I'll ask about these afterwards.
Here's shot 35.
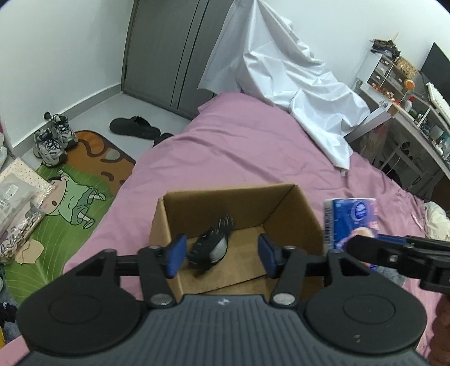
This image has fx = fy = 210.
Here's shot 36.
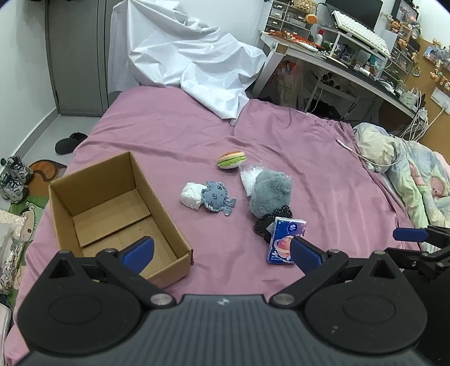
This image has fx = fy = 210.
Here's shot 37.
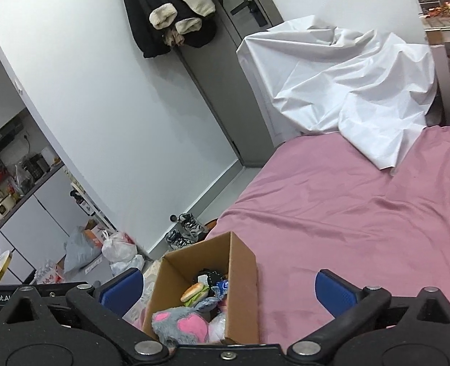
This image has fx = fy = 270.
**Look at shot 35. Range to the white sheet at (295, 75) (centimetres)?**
68 centimeters

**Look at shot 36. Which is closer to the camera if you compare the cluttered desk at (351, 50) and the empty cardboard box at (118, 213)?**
The empty cardboard box

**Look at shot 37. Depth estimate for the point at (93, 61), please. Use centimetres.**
122 centimeters

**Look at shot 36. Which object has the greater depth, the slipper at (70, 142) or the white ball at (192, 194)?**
The slipper

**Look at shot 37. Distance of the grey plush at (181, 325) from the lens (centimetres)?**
34 centimeters

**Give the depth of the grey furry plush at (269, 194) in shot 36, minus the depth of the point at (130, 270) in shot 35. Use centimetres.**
24 centimeters

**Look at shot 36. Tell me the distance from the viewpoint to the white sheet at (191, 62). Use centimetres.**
69 centimeters

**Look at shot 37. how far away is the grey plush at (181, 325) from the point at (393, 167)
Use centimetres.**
47 centimeters

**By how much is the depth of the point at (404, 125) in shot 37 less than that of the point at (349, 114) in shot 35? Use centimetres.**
9 centimeters

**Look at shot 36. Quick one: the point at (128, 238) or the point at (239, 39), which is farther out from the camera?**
The point at (239, 39)

